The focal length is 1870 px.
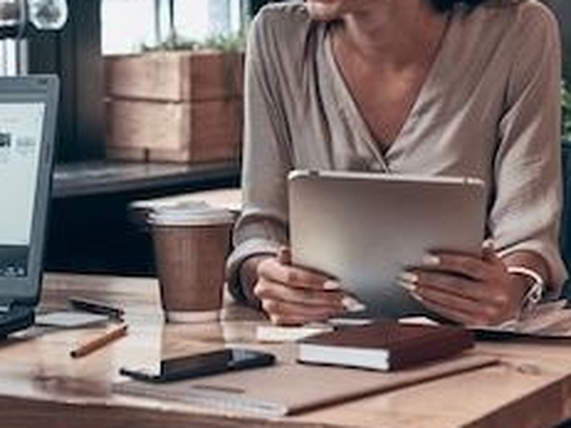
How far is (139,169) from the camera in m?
3.80

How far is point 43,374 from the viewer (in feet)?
6.10

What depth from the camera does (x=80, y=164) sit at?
3911mm

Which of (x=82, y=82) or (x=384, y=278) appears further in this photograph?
(x=82, y=82)

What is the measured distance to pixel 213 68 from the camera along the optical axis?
13.0 ft

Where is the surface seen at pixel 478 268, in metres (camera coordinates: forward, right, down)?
(2.02, 0.21, 0.06)

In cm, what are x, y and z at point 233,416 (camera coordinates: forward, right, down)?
(164, -5, 18)

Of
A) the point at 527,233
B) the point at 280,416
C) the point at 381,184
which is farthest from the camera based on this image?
the point at 527,233

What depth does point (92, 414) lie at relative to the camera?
171cm

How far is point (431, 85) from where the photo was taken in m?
2.54

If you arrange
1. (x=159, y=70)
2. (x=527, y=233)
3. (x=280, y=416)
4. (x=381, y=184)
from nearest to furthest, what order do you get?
(x=280, y=416) → (x=381, y=184) → (x=527, y=233) → (x=159, y=70)

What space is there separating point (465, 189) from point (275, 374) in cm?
33

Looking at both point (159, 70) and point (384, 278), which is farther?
point (159, 70)

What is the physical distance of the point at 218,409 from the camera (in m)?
1.66

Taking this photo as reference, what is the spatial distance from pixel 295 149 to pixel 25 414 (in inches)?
38.2

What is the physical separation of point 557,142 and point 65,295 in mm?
691

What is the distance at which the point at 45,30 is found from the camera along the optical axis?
381 centimetres

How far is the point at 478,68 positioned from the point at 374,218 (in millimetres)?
558

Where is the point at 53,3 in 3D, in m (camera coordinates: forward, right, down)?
(3.51, -0.44, -0.40)

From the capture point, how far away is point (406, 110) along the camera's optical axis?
8.53ft

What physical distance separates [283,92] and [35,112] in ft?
1.81

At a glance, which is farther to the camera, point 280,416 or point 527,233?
point 527,233

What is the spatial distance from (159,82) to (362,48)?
1.38m
